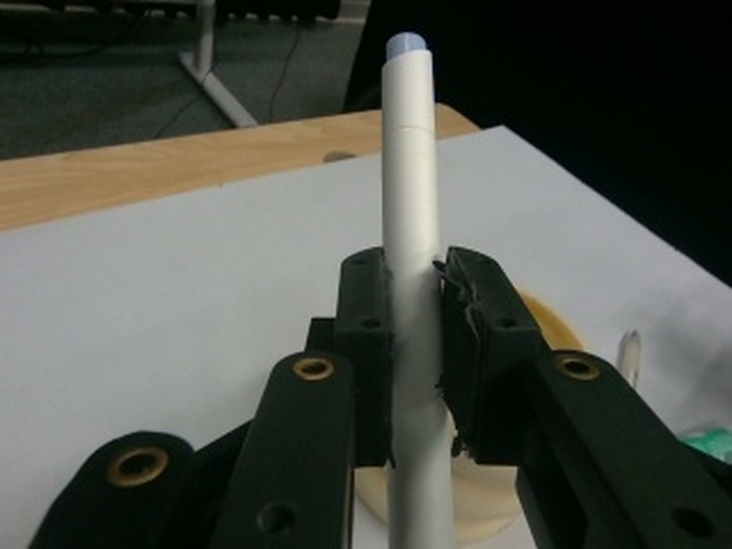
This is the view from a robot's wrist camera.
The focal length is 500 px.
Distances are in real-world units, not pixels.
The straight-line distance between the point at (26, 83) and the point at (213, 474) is 1.83m.
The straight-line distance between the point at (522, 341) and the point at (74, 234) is 0.32m.
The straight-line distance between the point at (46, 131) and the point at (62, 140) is 0.06m.
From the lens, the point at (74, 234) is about 0.31m away.
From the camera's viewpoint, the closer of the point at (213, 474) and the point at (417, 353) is the point at (213, 474).
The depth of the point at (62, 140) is 1.35m.
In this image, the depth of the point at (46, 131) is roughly 1.36m.
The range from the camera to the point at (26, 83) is 1.48m.
